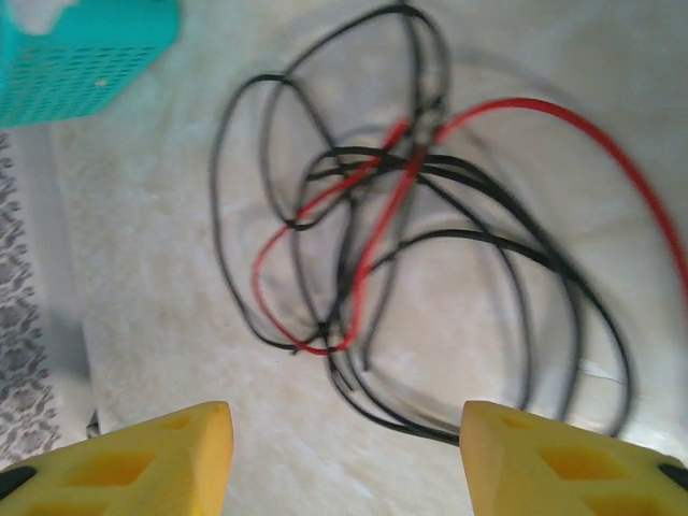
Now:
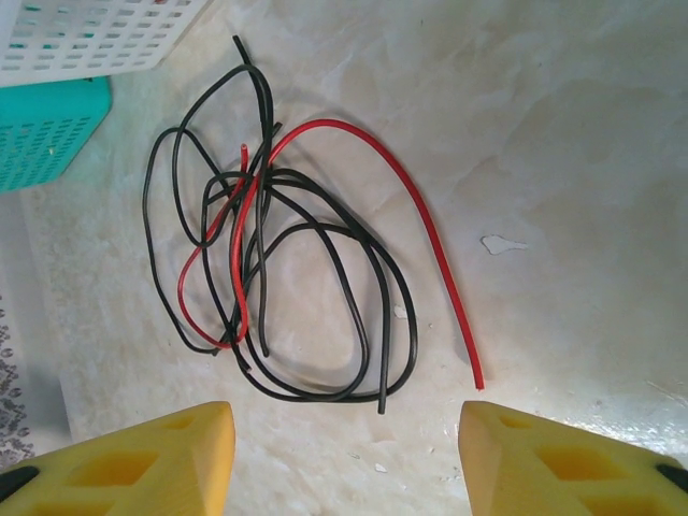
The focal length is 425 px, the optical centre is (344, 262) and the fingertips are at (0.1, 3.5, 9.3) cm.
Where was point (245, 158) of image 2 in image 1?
[395, 136]
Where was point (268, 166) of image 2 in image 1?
[418, 147]
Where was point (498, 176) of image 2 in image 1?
out of view
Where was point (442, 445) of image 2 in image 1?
out of view
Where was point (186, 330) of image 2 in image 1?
[253, 315]
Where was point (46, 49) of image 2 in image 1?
out of view
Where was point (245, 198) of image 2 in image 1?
[375, 183]
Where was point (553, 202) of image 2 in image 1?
out of view
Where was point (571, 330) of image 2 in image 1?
out of view
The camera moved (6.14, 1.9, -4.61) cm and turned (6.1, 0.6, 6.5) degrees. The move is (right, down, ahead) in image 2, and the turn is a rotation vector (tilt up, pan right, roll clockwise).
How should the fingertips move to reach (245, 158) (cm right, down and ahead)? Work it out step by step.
Match in image 1: (395, 136)
Lens distortion: small
With the camera's turn undone = (395, 136) rotated by (-6.1, -0.6, -6.5) degrees = (378, 179)
Parallax in x = 378 - 245 = 133 px
Pixels from centre = 378 - 344 = 34 px
Depth = (focal length * move right - pixels from centre * move ahead) / parallax = (425 * 6.14 - 34 * (-4.61)) / 133 = (2609.5 - (-156.74)) / 133 = 2766.24 / 133 = 20.8 cm
Right of the camera = (x - centre x) * depth / focal length = (245 - 344) * 20.8 / 425 = -4.8 cm
Down from the camera = (y - centre y) * depth / focal length = (158 - 262) * 20.8 / 425 = -5.1 cm
Offset = (right, down, depth) - fingertips = (-4.8, -5.1, 20.8) - (0.1, 3.5, 9.3) = (-4.9, -8.6, 11.5) cm
Between the fingers? no
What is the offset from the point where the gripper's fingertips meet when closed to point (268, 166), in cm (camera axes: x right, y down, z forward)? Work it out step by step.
Match in image 1: (418, 147)
Lens distortion: small
With the camera's turn undone = (418, 147) rotated by (-6.1, -0.6, -6.5) degrees = (401, 187)
Parallax in x = 401 - 268 = 133 px
Pixels from centre = 401 - 344 = 57 px
Depth = (focal length * move right - pixels from centre * move ahead) / parallax = (425 * 6.14 - 57 * (-4.61)) / 133 = (2609.5 - (-262.77)) / 133 = 2872.27 / 133 = 21.6 cm
Right of the camera = (x - centre x) * depth / focal length = (268 - 344) * 21.6 / 425 = -3.9 cm
Down from the camera = (y - centre y) * depth / focal length = (166 - 262) * 21.6 / 425 = -4.9 cm
Offset = (right, down, depth) - fingertips = (-3.9, -4.9, 21.6) - (0.1, 3.5, 9.3) = (-4.0, -8.4, 12.3) cm
Between the fingers? no
